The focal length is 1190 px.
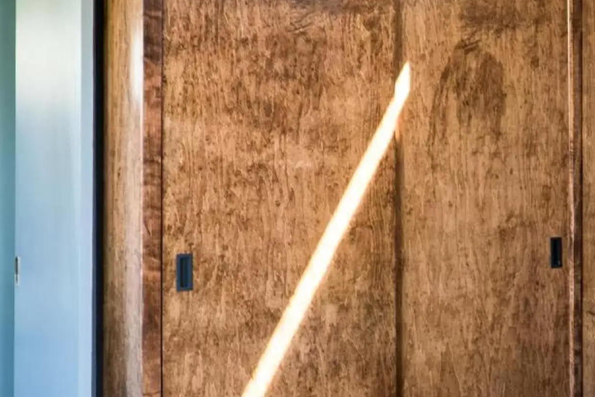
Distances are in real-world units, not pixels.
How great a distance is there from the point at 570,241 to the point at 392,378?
85cm

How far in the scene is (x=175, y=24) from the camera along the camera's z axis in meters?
3.52

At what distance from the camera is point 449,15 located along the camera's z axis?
3971 mm

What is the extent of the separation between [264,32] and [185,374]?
105 centimetres

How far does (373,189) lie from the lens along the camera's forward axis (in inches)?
150

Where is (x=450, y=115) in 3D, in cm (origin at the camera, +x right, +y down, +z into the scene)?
(51, -28, 396)

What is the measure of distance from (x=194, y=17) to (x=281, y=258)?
76cm

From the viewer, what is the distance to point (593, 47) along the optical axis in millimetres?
4094

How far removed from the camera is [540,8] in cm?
412

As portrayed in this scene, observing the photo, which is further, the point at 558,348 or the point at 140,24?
the point at 558,348

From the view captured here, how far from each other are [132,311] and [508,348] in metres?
1.31

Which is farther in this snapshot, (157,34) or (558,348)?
(558,348)

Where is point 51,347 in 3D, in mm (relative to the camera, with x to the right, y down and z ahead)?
(-804, 495, 4039)

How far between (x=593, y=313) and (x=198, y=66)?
1623mm

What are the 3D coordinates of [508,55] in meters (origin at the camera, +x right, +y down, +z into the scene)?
(0.73, -0.50, 4.06)

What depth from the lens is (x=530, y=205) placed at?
4085 mm

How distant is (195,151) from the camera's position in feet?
11.6

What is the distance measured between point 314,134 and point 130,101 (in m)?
0.56

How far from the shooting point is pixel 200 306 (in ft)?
11.6

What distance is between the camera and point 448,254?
3.95 metres
